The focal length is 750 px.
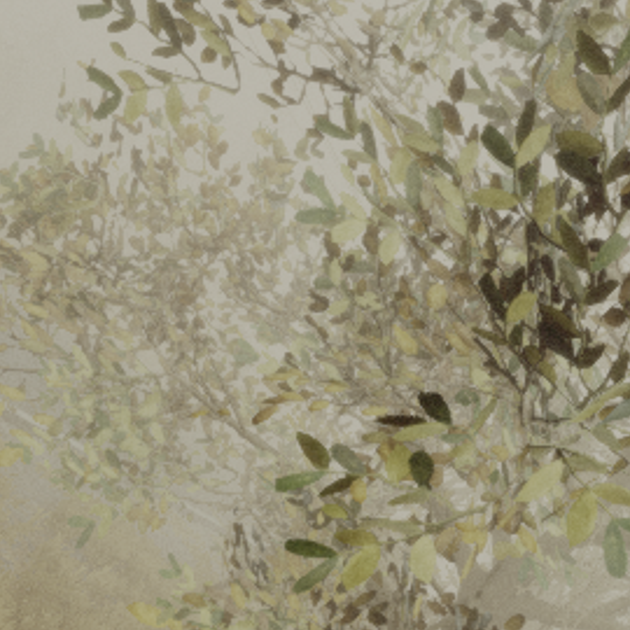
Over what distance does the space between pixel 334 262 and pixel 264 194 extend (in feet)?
9.53

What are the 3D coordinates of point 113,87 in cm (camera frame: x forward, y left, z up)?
(389, 86, 100)

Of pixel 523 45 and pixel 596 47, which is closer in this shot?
pixel 596 47

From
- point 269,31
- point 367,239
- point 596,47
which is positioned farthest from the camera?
point 367,239

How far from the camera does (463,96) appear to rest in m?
3.44

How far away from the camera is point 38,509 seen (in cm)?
971

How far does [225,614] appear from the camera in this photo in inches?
176

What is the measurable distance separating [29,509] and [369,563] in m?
8.91

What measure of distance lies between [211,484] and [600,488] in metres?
6.80

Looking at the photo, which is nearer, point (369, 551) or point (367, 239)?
point (369, 551)

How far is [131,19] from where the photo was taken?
3.81 m

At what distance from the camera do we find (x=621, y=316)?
90.3 inches

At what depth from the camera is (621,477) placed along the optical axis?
752 centimetres

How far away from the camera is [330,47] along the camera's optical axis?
3230 mm

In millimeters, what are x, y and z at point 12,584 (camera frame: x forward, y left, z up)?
(8243, 3020, -2846)

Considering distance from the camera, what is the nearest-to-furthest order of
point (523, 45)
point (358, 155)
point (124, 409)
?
point (358, 155) → point (523, 45) → point (124, 409)

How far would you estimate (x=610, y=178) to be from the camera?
2365mm

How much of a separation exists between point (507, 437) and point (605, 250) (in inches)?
50.4

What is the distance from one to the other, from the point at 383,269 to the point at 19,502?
7323mm

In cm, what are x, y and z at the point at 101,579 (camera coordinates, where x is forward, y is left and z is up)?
(994, 262, -344)

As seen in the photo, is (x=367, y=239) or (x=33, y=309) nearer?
(x=367, y=239)

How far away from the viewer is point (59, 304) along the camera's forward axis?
24.0ft
